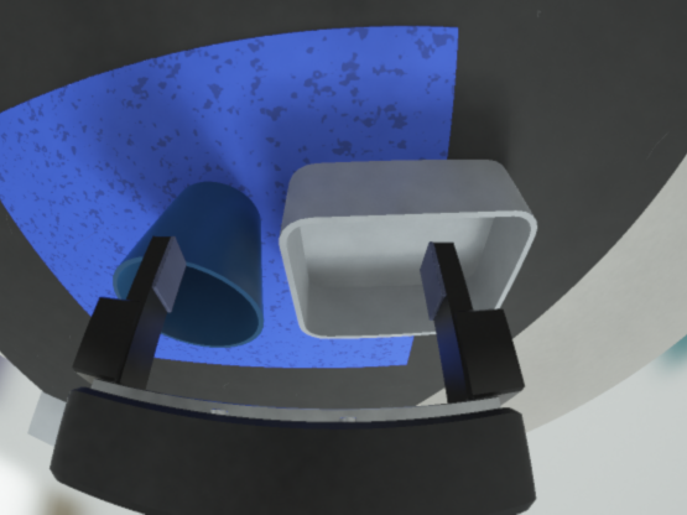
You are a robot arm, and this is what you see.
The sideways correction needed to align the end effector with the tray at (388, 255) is 56 mm to the right.
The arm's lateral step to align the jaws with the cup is 44 mm to the left.
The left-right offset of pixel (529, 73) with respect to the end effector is 121 mm to the right.
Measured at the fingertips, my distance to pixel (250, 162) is 85 mm.
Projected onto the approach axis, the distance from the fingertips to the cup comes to 16 mm.
